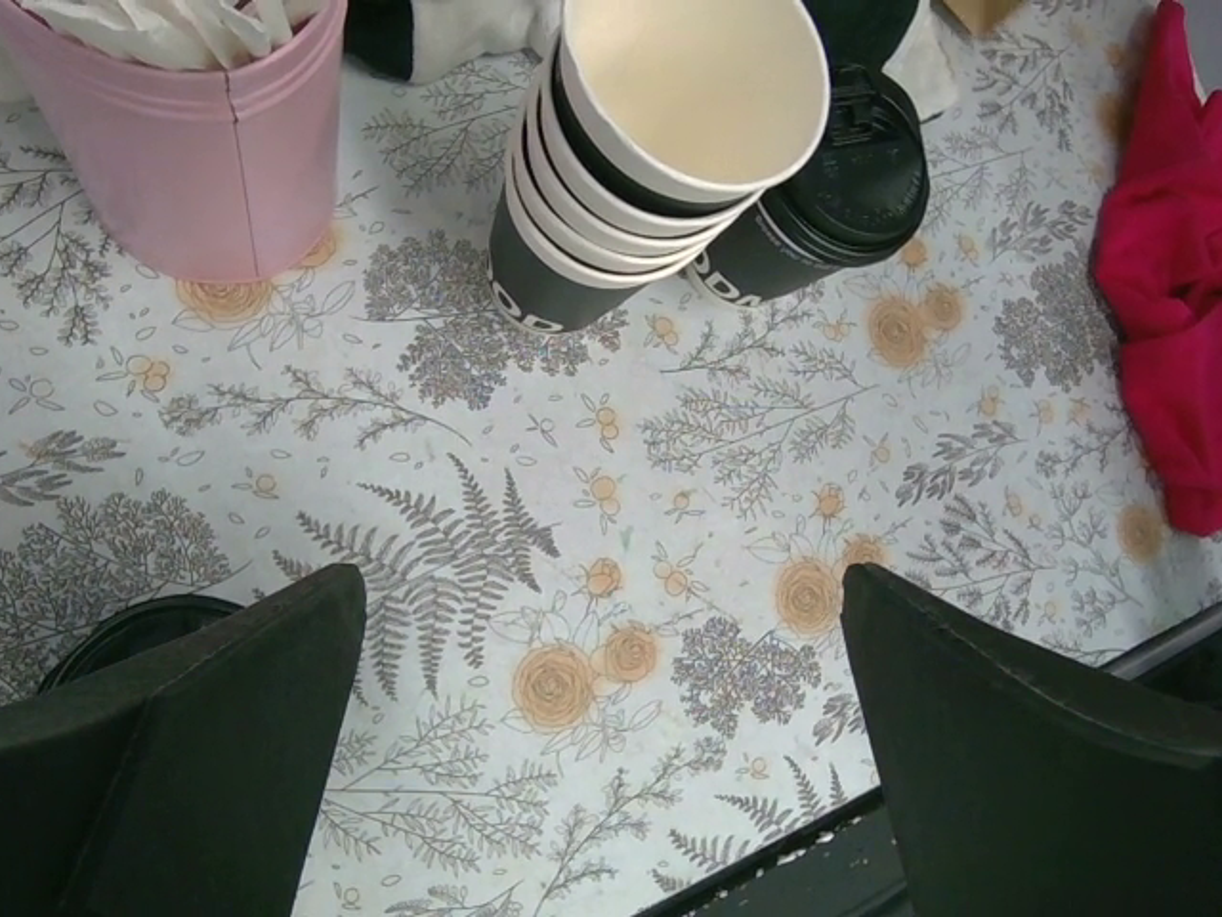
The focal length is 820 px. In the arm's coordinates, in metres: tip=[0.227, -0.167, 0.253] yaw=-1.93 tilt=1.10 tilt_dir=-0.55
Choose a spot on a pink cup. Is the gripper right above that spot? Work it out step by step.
Pink cup: pixel (201, 151)
Going straight down, the gripper lands at: (424, 602)
Error right in the image: about -0.093 m
Error up in the image: about 0.136 m
Image right, in the arm's axes = (cos(yaw), sin(yaw)) = (cos(-1.93), sin(-1.93)) = (-0.352, -0.936)
Image up, in the arm's axes = (-sin(yaw), cos(yaw)) = (0.936, -0.352)
Move = error right * image right + error up * image up = -0.093 * (-0.352, -0.936) + 0.136 * (0.936, -0.352) = (0.160, 0.039) m
Goal = tip + move = (0.227, -0.167) + (0.160, 0.039) = (0.387, -0.128) m
Length of the move = sqrt(0.160^2 + 0.039^2) = 0.165 m
Lined up (within 0.02 m)? 0.165 >= 0.02, so no
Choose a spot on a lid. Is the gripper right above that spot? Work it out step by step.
Lid: pixel (860, 191)
Going straight down, the gripper lands at: (424, 602)
Error right in the image: about 0.159 m
Error up in the image: about 0.172 m
Image right, in the arm's axes = (cos(yaw), sin(yaw)) = (cos(-1.93), sin(-1.93)) = (-0.352, -0.936)
Image up, in the arm's axes = (-sin(yaw), cos(yaw)) = (0.936, -0.352)
Move = error right * image right + error up * image up = 0.159 * (-0.352, -0.936) + 0.172 * (0.936, -0.352) = (0.105, -0.209) m
Goal = tip + move = (0.227, -0.167) + (0.105, -0.209) = (0.332, -0.376) m
Length of the move = sqrt(0.105^2 + (-0.209)^2) = 0.234 m
Lined up (within 0.02 m)? 0.234 >= 0.02, so no
